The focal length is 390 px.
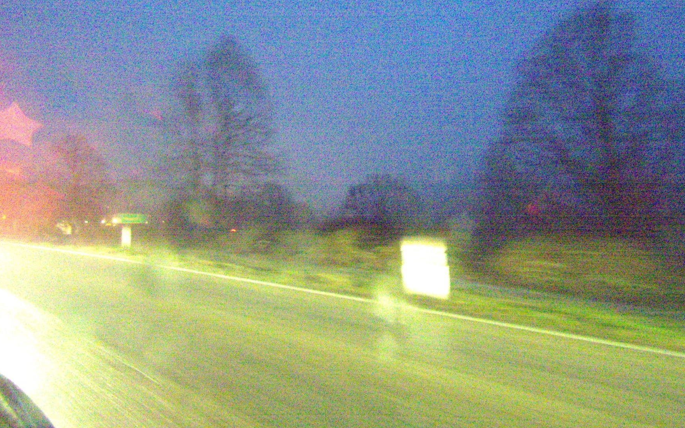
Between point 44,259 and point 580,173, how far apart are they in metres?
35.9

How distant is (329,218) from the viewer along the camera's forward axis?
17.0m

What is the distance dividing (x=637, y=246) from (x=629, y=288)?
111 centimetres

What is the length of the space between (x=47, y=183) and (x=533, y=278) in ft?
257

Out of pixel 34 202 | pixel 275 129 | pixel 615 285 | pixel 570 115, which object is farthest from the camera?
pixel 34 202

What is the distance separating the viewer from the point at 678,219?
113 feet

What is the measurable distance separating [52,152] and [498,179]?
67.2m

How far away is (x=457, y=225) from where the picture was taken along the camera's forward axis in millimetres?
11852

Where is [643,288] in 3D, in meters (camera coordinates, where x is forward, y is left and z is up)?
(7.90, -5.89, -1.41)

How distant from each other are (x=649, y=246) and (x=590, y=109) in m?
33.7

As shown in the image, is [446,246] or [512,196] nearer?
[446,246]

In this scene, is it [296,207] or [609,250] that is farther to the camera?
[296,207]

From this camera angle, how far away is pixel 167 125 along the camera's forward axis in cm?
2656

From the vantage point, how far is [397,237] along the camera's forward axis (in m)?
13.3

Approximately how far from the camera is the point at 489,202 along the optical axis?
36.0 meters

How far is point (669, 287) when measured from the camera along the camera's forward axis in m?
7.91

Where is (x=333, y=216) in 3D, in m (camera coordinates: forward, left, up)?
(16.50, 0.40, -0.09)

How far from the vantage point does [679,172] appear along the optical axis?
3091 centimetres

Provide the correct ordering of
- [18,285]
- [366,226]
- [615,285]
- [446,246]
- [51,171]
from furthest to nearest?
[51,171] > [366,226] > [446,246] > [615,285] > [18,285]

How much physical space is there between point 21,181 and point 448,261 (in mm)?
70236

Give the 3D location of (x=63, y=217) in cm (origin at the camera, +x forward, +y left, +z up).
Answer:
(6608, 4875, -61)

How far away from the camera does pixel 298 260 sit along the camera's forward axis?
15.2 metres

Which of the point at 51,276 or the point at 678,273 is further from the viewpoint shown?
the point at 51,276
